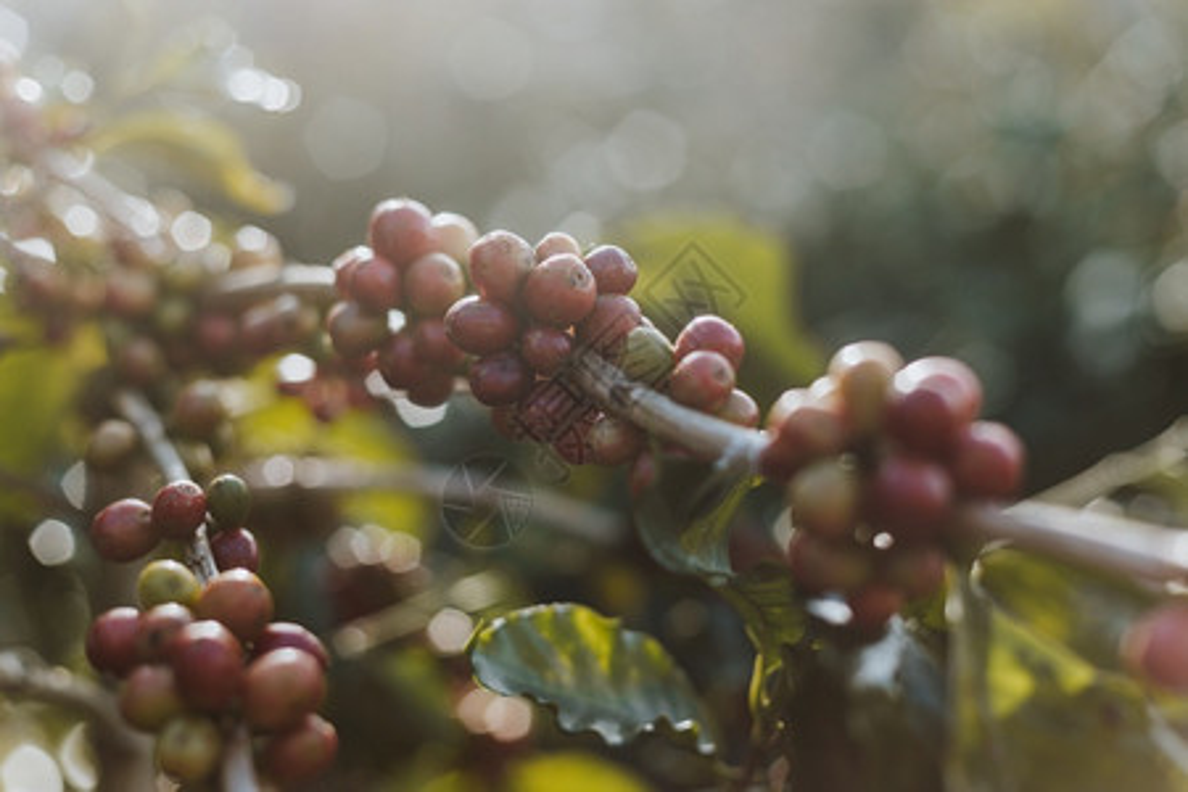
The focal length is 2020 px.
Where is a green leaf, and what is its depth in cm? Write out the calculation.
Pixel: (590, 674)
Opposite edges: (476, 632), (714, 729)
Apparent size = √((714 − 476)² + (729 − 632)²) = 257 px
Real size ≈ 5.3 cm
Depth = focal length × real size ÷ apparent size = 2020 × 5.3 ÷ 257 = 41.7 cm
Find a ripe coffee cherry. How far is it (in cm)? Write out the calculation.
Pixel: (933, 405)
Opposite edges: (904, 442), (962, 363)
Apparent size = √((962 − 904)² + (442 − 363)²) = 98 px
Real size ≈ 1.5 cm
Depth = focal length × real size ÷ apparent size = 2020 × 1.5 ÷ 98 = 30.9 cm
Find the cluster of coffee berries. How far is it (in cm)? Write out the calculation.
Pixel: (883, 473)
Opposite edges: (854, 624), (930, 357)
Apparent size = √((930 − 854)² + (624 − 357)²) = 278 px
Real size ≈ 4.3 cm
Depth = focal length × real size ÷ apparent size = 2020 × 4.3 ÷ 278 = 31.2 cm
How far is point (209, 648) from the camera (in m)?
0.339
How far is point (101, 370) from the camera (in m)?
0.529
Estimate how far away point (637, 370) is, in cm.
36.4
